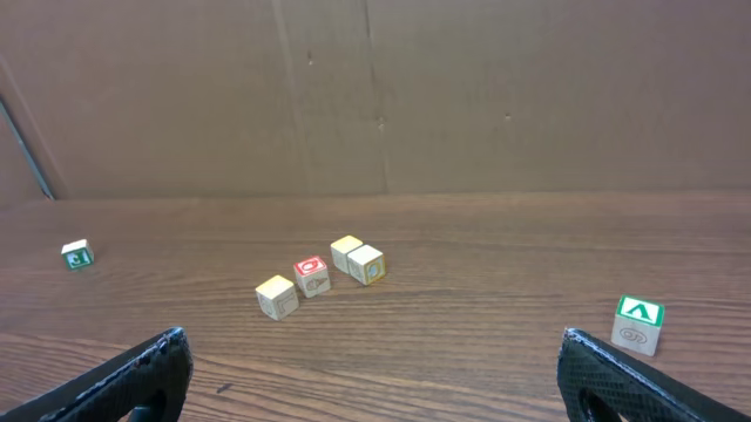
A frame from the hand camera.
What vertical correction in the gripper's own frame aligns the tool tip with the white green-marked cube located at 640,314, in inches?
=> Down 4.8 inches
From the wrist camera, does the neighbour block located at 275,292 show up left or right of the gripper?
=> Left
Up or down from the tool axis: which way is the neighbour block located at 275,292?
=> Down
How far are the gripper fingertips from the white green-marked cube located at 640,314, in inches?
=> Approx. 11.3 inches
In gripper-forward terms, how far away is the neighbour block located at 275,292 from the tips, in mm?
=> Approx. 240 millimetres
